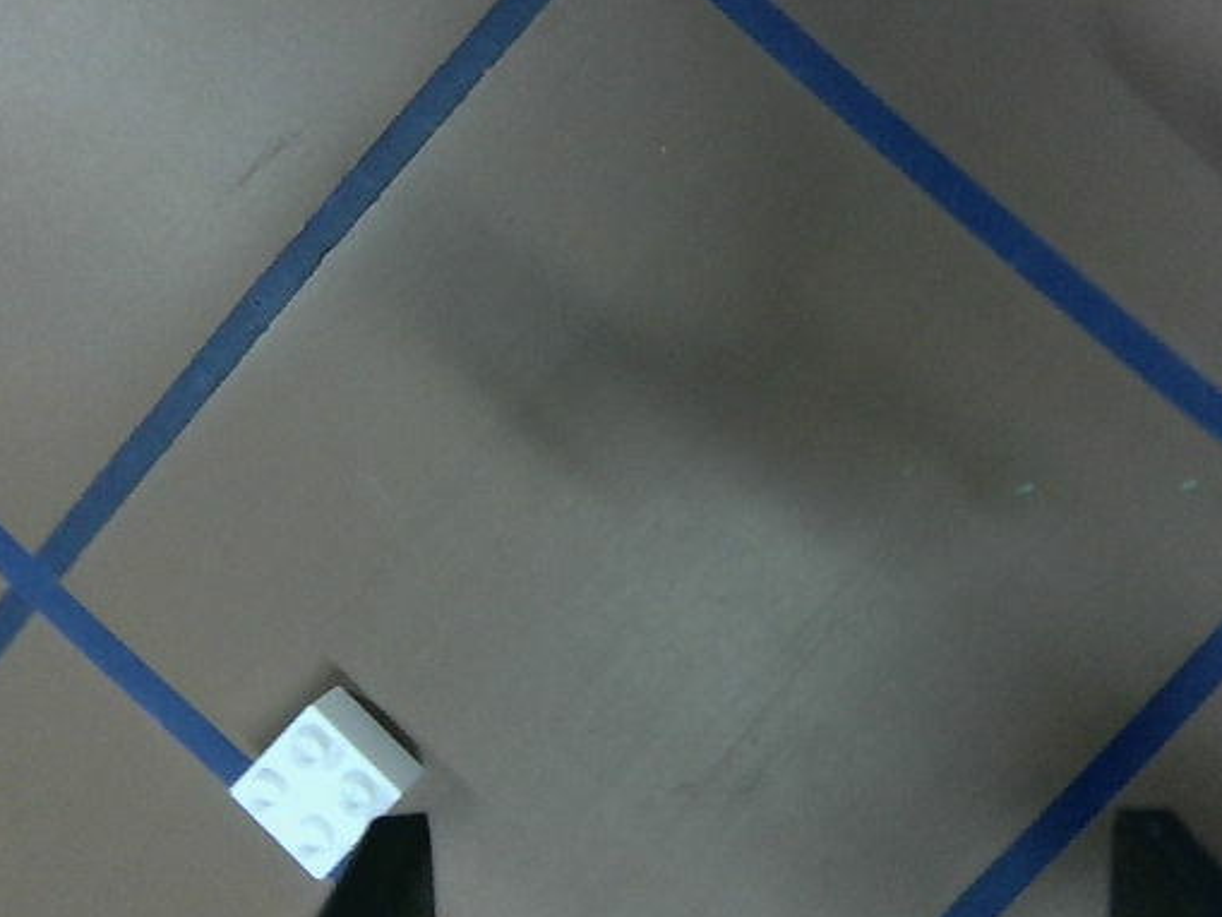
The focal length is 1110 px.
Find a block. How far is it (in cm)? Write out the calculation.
Position in the image: (334, 771)
Opposite edges: (273, 837), (378, 726)
Size in the image = √((378 - 273)² + (837 - 726)²) = 153 px
Actual size ≈ 3.7 cm
Distance from the camera = focal length · actual size / size in the image = 1110 · 3.7 / 153 = 26.8 cm
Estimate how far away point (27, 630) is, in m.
0.260
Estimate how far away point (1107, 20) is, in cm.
22.3
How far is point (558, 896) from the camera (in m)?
0.253
